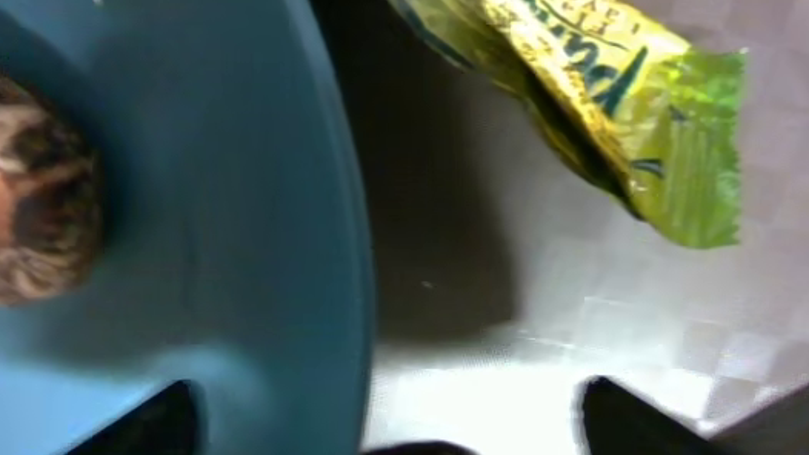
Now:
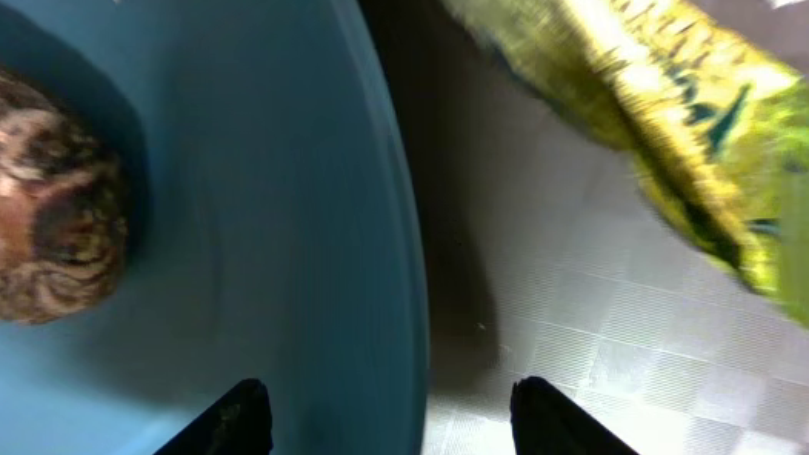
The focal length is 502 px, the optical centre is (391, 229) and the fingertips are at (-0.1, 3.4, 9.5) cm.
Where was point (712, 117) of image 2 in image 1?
[611, 77]
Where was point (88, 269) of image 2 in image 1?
[64, 256]
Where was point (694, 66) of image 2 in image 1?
[597, 34]
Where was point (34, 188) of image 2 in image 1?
[16, 180]
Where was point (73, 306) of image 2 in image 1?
[47, 290]
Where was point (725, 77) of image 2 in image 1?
[623, 44]
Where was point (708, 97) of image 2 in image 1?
[607, 60]
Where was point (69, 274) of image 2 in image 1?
[46, 260]
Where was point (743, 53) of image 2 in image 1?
[639, 23]
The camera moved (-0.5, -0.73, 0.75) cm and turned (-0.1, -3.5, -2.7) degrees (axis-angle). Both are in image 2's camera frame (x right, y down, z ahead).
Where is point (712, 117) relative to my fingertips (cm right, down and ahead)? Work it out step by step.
Same point in image 1: (611, 77)
Lens distortion: small
Corrected for the turn = (611, 77) rotated by (0.1, 3.5, 2.7) degrees = (656, 83)
Disparity in x = 656 − 712 = -56 px
Pixels from centre = 656 − 391 = 265 px
Depth = (focal length × move right − pixels from centre × move ahead) ÷ disparity = (502 × (-0.5) − 265 × 0.75) ÷ (-56) = (-251 − 198.75) ÷ (-56) = -449.75 ÷ (-56) = 8.0 cm
Right of the camera = (x − centre x) × depth ÷ focal length = (712 − 391) × 8.0 ÷ 502 = 5.1 cm
Down from the camera = (y − centre y) × depth ÷ focal length = (117 − 229) × 8.0 ÷ 502 = -1.8 cm
From the fingertips = (right, down, depth) − fingertips = (5.1, -1.8, 8.0) − (-0.1, 3.4, 9.5) = (5.2, -5.2, -1.5) cm
Between the fingers? no
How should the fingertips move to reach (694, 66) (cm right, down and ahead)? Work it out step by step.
Same point in image 1: (597, 34)
Lens distortion: small
Corrected for the turn = (597, 34) rotated by (0.1, 3.5, 2.7) degrees = (643, 38)
Disparity in x = 643 − 694 = -51 px
Pixels from centre = 643 − 391 = 252 px
Depth = (focal length × move right − pixels from centre × move ahead) ÷ disparity = (502 × (-0.5) − 252 × 0.75) ÷ (-51) = (-251 − 189) ÷ (-51) = -440 ÷ (-51) = 8.6 cm
Right of the camera = (x − centre x) × depth ÷ focal length = (694 − 391) × 8.6 ÷ 502 = 5.2 cm
Down from the camera = (y − centre y) × depth ÷ focal length = (66 − 229) × 8.6 ÷ 502 = -2.8 cm
From the fingertips = (right, down, depth) − fingertips = (5.2, -2.8, 8.6) − (-0.1, 3.4, 9.5) = (5.3, -6.2, -0.9) cm
Between the fingers? no
